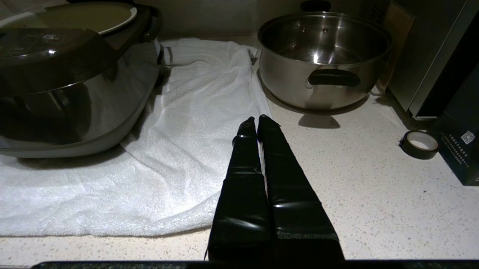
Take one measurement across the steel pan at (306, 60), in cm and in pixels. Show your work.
Real size ≈ 22.5 cm
Edges: (259, 60), (384, 60)
Apparent size = 384 − 259 = 125 px
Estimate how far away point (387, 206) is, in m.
0.35
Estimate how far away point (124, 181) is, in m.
0.37
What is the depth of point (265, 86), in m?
0.56
